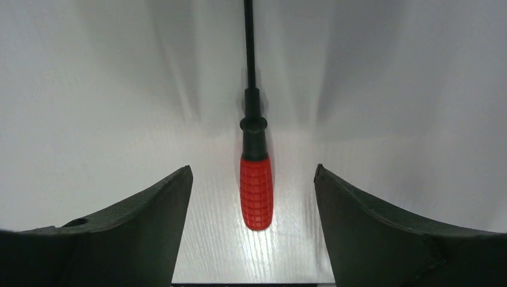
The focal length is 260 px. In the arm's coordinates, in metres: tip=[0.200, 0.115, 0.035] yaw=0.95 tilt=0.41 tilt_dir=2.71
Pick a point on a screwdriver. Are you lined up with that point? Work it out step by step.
Screwdriver: pixel (256, 179)
Going straight down, the gripper lands at: (254, 163)
Gap right in the picture ≈ 0.001 m
Gap up in the picture ≈ -0.009 m
Picture right, in the arm's axes = (cos(yaw), sin(yaw)) = (cos(0.95), sin(0.95)) = (0.582, 0.813)
Picture up, in the arm's axes = (-sin(yaw), cos(yaw)) = (-0.813, 0.582)
Move = gap right × picture right + gap up × picture up = 0.001 × (0.582, 0.813) + (-0.009) × (-0.813, 0.582) = (0.008, -0.004) m
Target = tip + move = (0.200, 0.115) + (0.008, -0.004) = (0.208, 0.111) m
Distance to move = √(0.008² + (-0.004)²) = 0.009 m
Lined up (within 0.02 m)? 0.009 < 0.02, so yes
